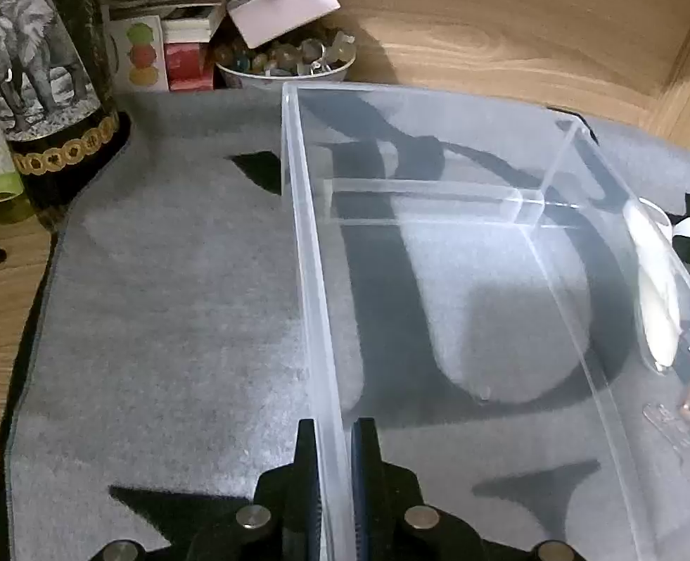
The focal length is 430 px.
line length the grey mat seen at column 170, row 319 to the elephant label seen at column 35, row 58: 14.4cm.
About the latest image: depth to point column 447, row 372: 18.4cm.
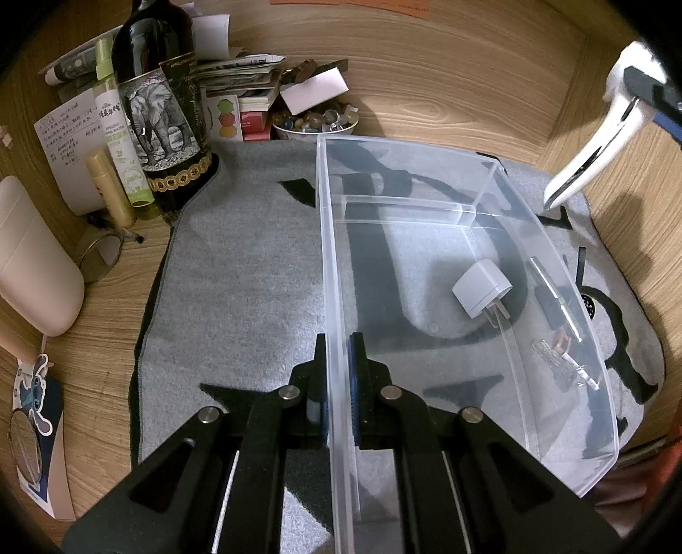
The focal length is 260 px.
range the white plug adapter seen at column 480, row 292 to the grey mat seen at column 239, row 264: 18.2cm.
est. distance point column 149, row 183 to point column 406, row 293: 24.0cm.
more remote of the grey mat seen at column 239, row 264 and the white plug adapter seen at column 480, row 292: The grey mat.
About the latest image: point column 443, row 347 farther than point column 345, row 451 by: 10.0cm.
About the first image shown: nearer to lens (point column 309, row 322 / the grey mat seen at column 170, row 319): Point column 309, row 322.
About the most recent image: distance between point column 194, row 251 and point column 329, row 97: 21.9cm.
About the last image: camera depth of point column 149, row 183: 17.7cm.
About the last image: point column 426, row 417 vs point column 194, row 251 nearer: Point column 426, row 417.
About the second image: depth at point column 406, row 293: 19.2cm.
